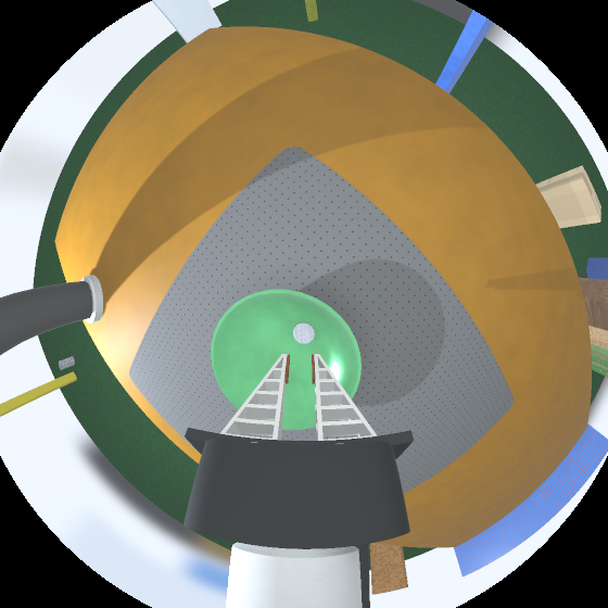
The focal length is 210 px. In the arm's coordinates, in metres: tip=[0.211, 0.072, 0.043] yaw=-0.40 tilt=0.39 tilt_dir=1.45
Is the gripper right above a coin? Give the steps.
Coin: at (303, 332)
Spot straight below the gripper: (310, 331)
Gap right in the picture ≈ -0.007 m
Gap up in the picture ≈ -0.002 m
Picture right, in the arm's axes = (cos(yaw), sin(yaw)) = (cos(-0.40), sin(-0.40)) = (0.921, -0.389)
Picture up, in the arm's axes = (-sin(yaw), cos(yaw)) = (0.389, 0.921)
Move = gap right × picture right + gap up × picture up = -0.007 × (0.921, -0.389) + (-0.002) × (0.389, 0.921) = (-0.007, 0.001) m
Target = tip + move = (0.211, 0.072) + (-0.007, 0.001) = (0.204, 0.073) m
Length of the move = √((-0.007)² + 0.001²) = 0.007 m
Lined up (within 0.02 m)? 0.007 < 0.02, so yes
